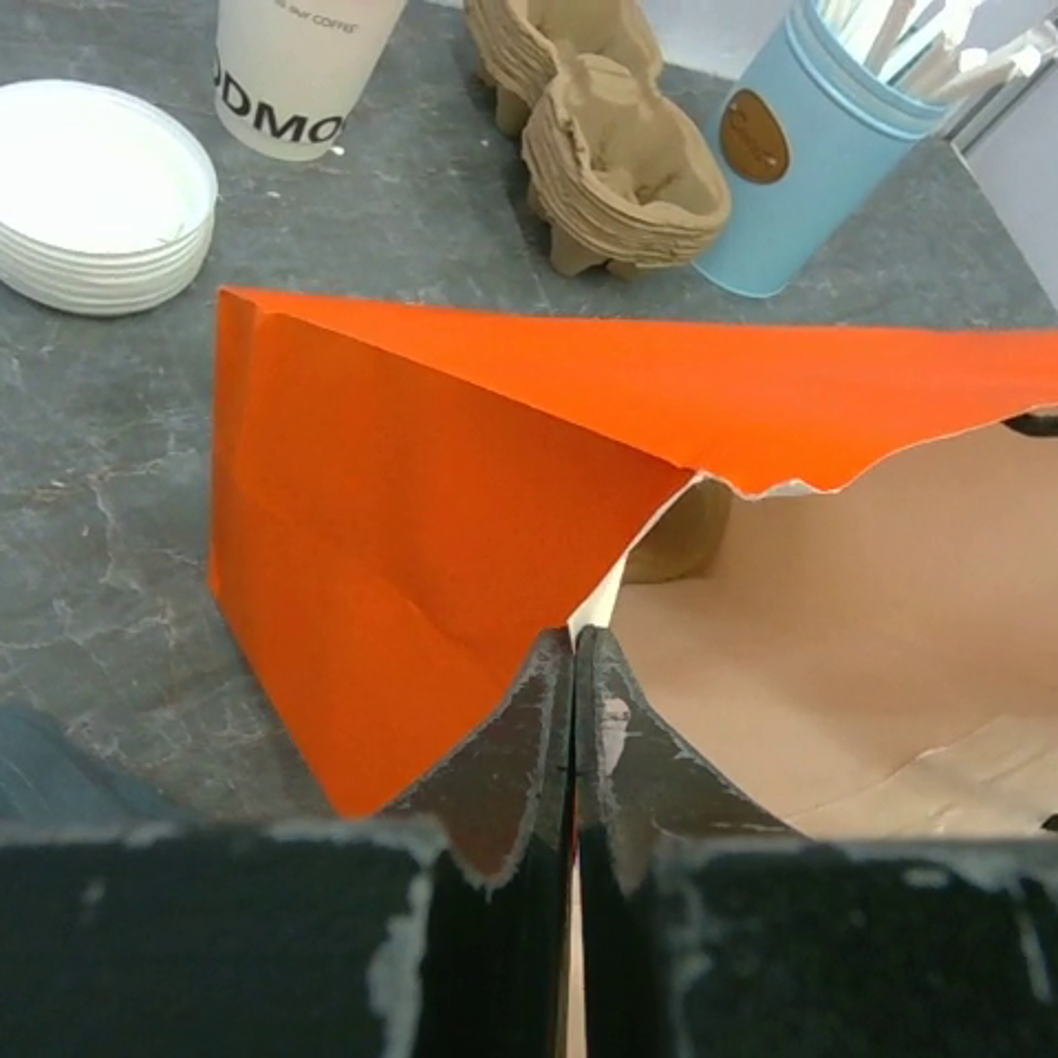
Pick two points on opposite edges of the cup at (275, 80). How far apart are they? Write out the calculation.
Real size ≈ 7.2 cm
Edges: (217, 80), (366, 80)
Size in the image = 366 - 217 = 149 px
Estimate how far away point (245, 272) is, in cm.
43.6
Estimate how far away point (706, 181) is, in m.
0.53
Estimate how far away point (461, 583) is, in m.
0.18
